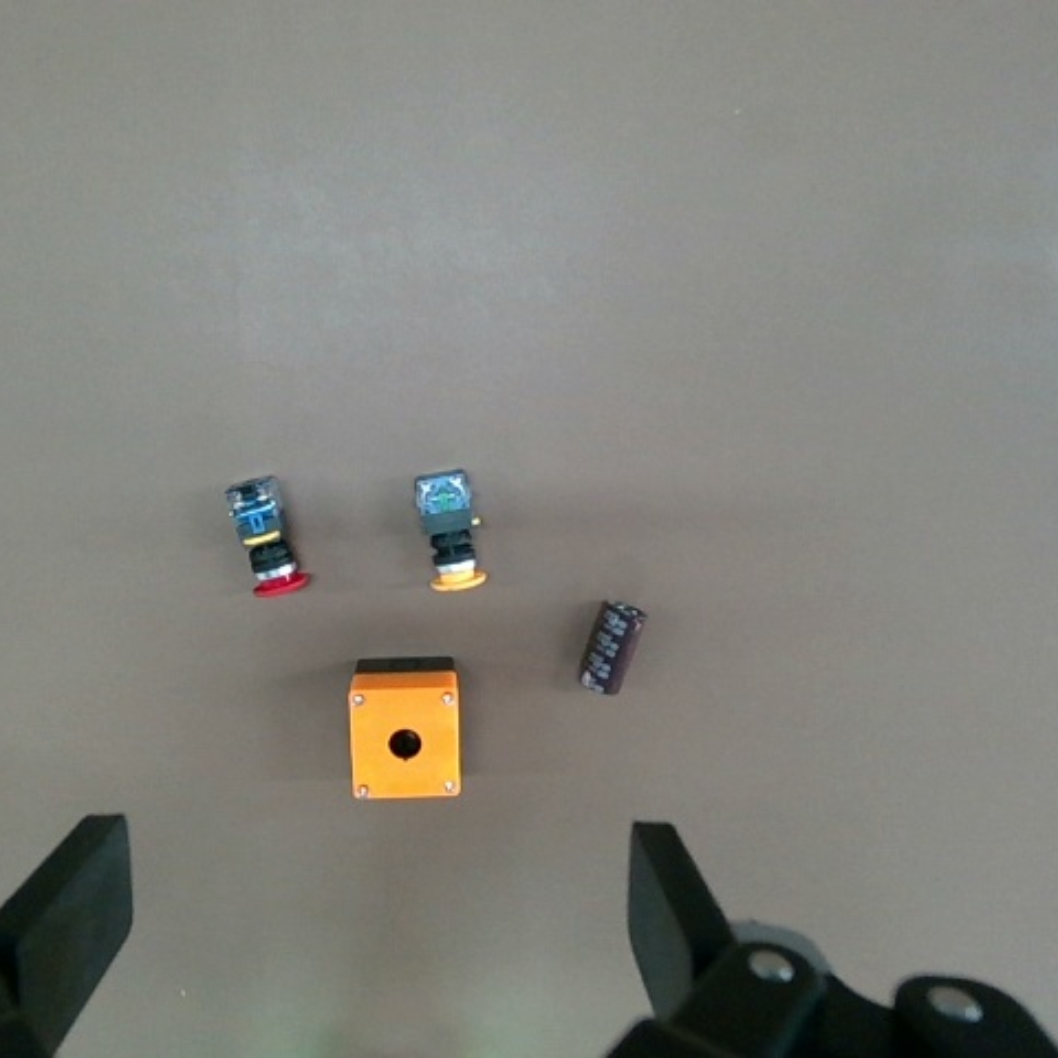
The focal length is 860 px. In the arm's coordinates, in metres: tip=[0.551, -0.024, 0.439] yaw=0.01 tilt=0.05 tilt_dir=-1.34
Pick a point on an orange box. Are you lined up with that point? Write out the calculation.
Orange box: at (402, 695)
Going straight down, the gripper lands at: (415, 514)
Offset right in the picture ≈ -0.010 m
Offset up in the picture ≈ -0.112 m
Picture right, in the arm's axes = (cos(yaw), sin(yaw)) = (cos(0.01), sin(0.01)) = (1.000, 0.010)
Picture up, in the arm's axes = (-sin(yaw), cos(yaw)) = (-0.010, 1.000)
Move = offset right × picture right + offset up × picture up = -0.010 × (1.000, 0.010) + (-0.112) × (-0.010, 1.000) = (-0.009, -0.112) m
Target = tip + move = (0.551, -0.024) + (-0.009, -0.112) = (0.542, -0.136) m
Length of the move = √((-0.009)² + (-0.112)²) = 0.112 m
Lined up (within 0.02 m)? 0.112 ≥ 0.02, so no
